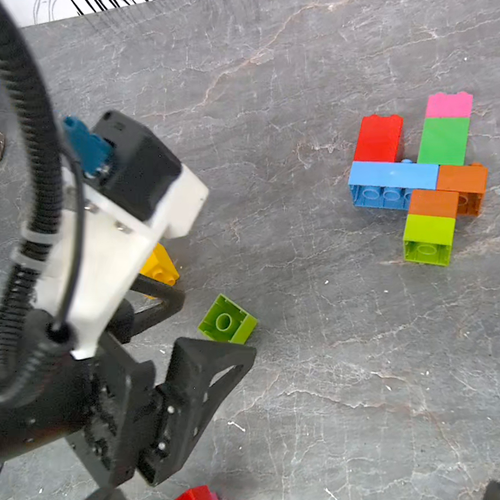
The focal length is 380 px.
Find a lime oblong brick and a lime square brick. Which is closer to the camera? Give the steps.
Lime oblong brick: pixel (431, 230), depth ≈ 25.7 cm
Lime square brick: pixel (227, 325), depth ≈ 30.3 cm
Comparison: 25.7 < 30.3
Closer: lime oblong brick
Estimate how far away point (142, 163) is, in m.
0.154
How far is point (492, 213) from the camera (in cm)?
28.3
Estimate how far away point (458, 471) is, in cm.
23.8
